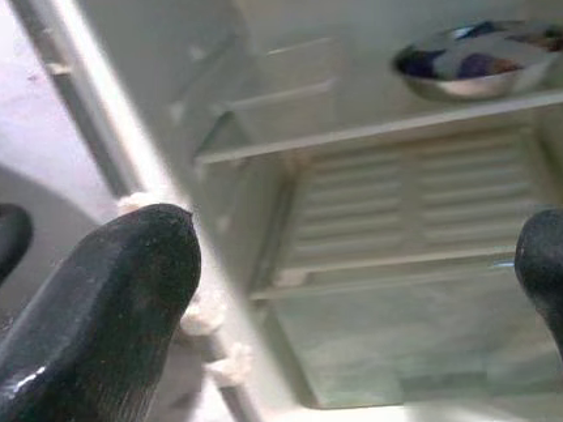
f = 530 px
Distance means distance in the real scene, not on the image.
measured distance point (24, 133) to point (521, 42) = 34.1 inches
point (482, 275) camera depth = 21.1 inches
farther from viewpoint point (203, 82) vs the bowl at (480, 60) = point (203, 82)
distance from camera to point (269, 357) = 25.1 inches
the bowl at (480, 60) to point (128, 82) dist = 11.7 inches
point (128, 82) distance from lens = 17.2 inches
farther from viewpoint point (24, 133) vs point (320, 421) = point (24, 133)
